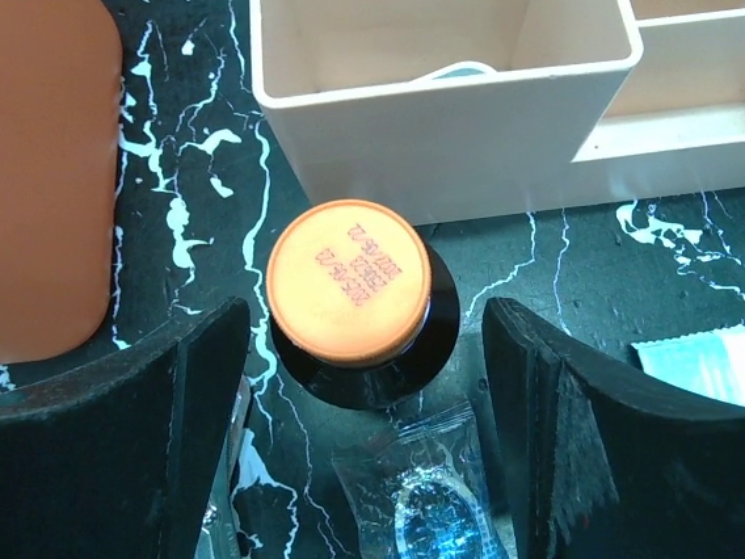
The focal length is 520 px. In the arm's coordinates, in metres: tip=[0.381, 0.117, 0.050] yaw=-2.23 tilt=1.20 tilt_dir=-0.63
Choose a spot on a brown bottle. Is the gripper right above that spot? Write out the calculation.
Brown bottle: at (46, 46)
Spot straight below the gripper: (365, 307)
Error right in the picture ≈ -0.098 m
Error up in the picture ≈ 0.079 m
Picture right, in the arm's axes = (cos(yaw), sin(yaw)) = (cos(-2.23), sin(-2.23)) = (-0.612, -0.790)
Picture up, in the arm's axes = (-sin(yaw), cos(yaw)) = (0.790, -0.612)
Move = error right × picture right + error up × picture up = -0.098 × (-0.612, -0.790) + 0.079 × (0.790, -0.612) = (0.122, 0.029) m
New position = tip + move = (0.381, 0.117) + (0.122, 0.029) = (0.503, 0.146) m
Distance to move = √(0.122² + 0.029²) = 0.125 m
Lined up (within 0.02 m)? 0.125 ≥ 0.02, so no
